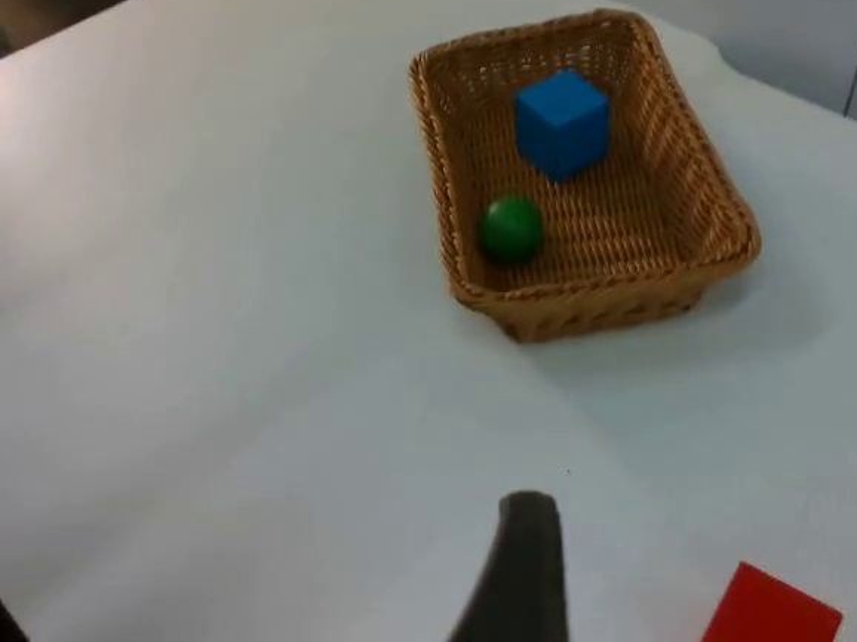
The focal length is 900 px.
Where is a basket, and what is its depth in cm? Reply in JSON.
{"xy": [593, 309], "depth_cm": 55.7}
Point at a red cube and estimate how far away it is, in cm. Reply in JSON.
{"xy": [773, 608], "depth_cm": 40.9}
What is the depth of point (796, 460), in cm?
51.9
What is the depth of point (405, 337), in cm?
59.3
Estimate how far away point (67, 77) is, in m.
0.82
